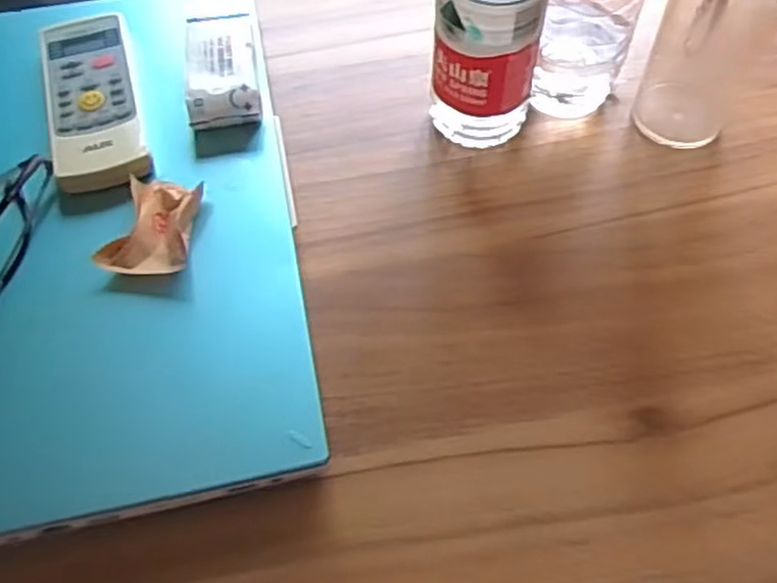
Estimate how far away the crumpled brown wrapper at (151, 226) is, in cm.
41.2
